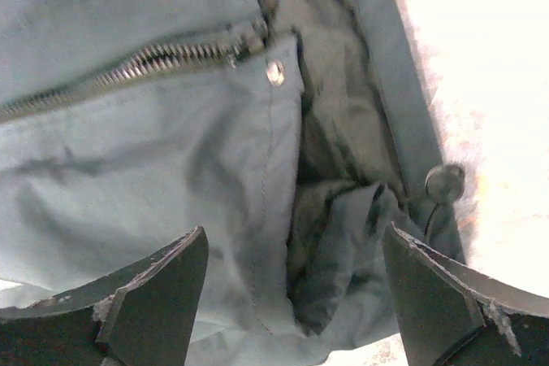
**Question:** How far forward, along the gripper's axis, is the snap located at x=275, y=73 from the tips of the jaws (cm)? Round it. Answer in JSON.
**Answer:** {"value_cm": 7}

